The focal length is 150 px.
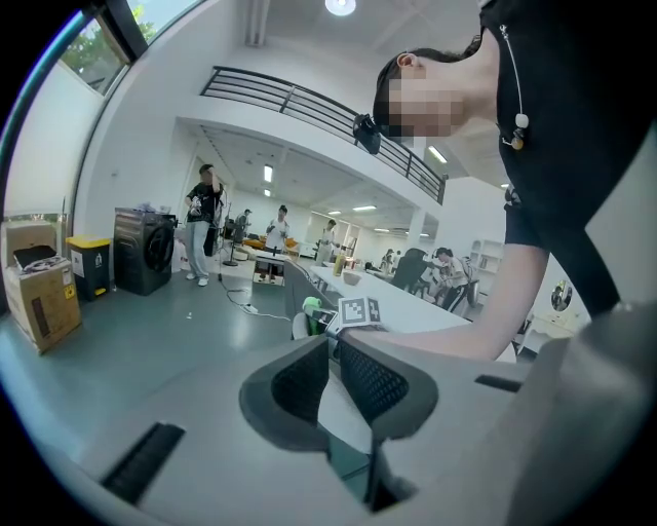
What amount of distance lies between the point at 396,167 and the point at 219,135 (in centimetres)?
385.0

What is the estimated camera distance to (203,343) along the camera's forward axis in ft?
2.937

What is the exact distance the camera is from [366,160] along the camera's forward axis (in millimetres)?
2515

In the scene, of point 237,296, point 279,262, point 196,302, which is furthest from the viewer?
point 279,262

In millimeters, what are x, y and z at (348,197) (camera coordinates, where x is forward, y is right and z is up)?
(4527, 579, 1928)

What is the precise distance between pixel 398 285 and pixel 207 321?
2166mm

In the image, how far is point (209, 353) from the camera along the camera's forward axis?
0.836 meters

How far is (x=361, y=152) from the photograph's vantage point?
244.0 centimetres

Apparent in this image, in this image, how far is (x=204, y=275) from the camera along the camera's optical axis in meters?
1.713

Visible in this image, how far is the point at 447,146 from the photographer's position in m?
3.396

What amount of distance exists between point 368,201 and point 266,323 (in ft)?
14.521

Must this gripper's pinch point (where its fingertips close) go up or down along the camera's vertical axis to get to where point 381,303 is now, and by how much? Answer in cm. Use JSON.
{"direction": "down", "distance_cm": 15.2}

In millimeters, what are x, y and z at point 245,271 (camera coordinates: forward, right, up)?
(3260, -1904, -256)

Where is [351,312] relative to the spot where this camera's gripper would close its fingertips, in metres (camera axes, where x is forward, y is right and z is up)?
(0.205, 0.038, -0.057)

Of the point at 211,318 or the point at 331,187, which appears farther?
the point at 331,187

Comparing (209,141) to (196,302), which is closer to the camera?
(196,302)

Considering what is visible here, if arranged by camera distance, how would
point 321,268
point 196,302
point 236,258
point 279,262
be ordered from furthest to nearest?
point 236,258 → point 279,262 → point 196,302 → point 321,268

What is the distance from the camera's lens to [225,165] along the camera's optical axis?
12.201 ft

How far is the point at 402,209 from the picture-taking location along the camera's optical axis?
4223mm

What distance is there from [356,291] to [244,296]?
5.325 feet

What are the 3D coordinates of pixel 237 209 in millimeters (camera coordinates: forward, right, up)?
(5256, -3522, 1974)

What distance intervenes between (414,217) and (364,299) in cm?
389.3

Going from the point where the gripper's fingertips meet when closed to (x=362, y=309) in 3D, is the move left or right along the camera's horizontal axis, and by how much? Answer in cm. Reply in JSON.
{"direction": "right", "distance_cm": 6.2}

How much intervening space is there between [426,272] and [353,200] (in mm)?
3133

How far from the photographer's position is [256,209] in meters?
5.485

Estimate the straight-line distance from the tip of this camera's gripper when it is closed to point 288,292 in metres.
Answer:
0.744

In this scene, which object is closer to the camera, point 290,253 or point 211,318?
point 211,318
